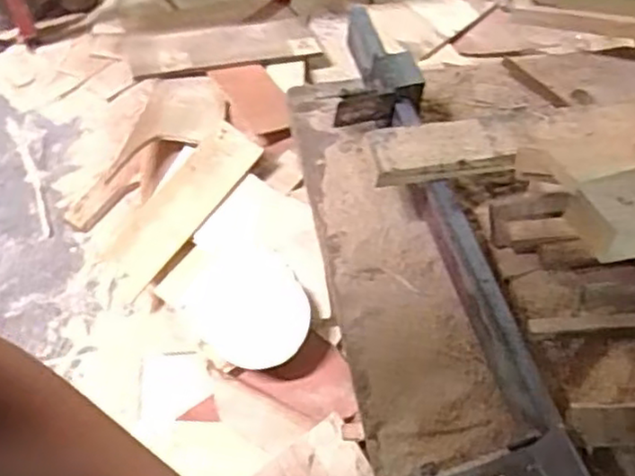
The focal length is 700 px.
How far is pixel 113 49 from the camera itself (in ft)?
6.004

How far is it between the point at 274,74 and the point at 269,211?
0.453 meters

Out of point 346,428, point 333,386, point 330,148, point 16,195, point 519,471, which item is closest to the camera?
point 519,471

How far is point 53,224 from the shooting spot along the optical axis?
159.3 cm

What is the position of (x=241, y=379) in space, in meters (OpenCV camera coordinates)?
(-0.143, 0.267, 1.329)

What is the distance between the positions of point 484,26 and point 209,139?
75.8cm

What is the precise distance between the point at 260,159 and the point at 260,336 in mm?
385

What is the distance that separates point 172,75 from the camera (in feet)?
5.505

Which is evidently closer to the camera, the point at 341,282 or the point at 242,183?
the point at 341,282

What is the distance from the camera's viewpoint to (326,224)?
2.487 ft

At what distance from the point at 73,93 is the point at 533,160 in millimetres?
1423

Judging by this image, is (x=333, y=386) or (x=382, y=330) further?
(x=333, y=386)

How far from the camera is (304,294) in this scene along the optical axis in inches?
52.24

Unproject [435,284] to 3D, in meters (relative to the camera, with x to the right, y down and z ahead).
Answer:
(0.122, 0.048, 0.720)

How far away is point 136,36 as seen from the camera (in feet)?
5.915

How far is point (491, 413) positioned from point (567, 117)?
31.6 cm

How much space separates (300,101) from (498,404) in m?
0.424

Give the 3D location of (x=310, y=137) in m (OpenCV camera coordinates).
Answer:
(-0.008, -0.119, 0.829)

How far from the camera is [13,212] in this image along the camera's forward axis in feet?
5.316

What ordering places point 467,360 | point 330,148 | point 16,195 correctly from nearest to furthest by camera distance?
1. point 467,360
2. point 330,148
3. point 16,195

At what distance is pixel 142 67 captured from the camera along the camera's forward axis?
66.32 inches

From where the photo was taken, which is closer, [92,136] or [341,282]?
[341,282]

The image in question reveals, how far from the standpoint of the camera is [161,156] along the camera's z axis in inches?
62.18
